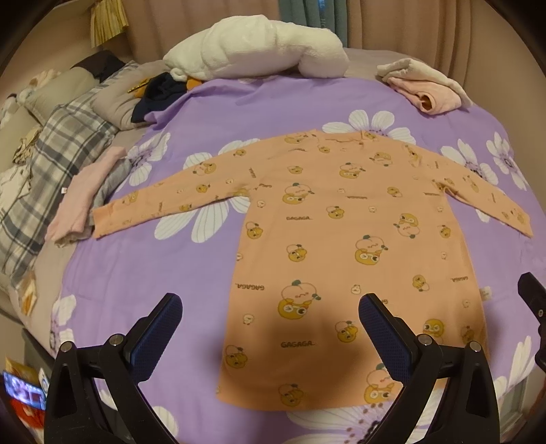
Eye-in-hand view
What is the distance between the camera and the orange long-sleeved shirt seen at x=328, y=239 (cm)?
27.1 cm
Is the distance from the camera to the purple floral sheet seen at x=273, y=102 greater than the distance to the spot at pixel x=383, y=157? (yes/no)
yes
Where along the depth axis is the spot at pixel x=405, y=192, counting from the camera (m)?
0.303 m
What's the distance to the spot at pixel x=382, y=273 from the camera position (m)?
0.236 m
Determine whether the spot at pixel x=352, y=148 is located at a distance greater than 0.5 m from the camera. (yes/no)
no
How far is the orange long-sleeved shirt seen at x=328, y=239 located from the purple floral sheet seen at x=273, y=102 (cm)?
41.9 cm
